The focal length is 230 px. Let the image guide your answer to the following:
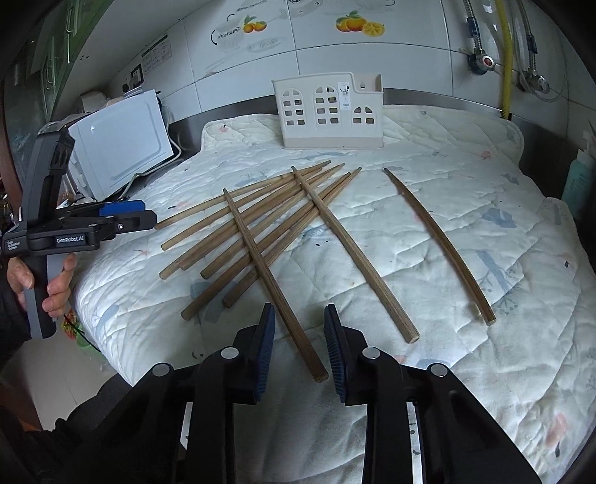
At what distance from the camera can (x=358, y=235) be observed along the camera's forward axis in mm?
179

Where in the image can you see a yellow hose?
(507, 56)

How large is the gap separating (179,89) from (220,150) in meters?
0.322

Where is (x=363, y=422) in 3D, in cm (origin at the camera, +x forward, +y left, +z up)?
(7.9, -2.9, -7.5)

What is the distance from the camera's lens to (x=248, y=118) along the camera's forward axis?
19.12 inches

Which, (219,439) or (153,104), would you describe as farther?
(153,104)

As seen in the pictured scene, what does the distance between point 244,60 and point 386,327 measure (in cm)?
62.4

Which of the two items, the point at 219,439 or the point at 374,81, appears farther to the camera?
the point at 374,81

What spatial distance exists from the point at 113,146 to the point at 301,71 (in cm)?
51.4

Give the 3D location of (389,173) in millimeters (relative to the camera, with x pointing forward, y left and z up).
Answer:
(263, -117, 102)

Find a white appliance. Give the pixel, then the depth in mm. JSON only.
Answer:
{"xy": [119, 143], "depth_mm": 429}

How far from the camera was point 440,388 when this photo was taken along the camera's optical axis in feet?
0.179

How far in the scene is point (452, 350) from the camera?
0.094 meters

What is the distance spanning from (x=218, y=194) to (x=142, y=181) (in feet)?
1.425

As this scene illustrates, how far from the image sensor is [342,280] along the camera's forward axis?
147 mm

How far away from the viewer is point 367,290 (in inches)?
5.42

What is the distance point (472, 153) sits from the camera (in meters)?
0.316

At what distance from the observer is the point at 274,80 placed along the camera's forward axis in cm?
32.4

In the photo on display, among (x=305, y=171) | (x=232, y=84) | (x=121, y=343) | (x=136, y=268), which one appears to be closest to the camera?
(x=121, y=343)
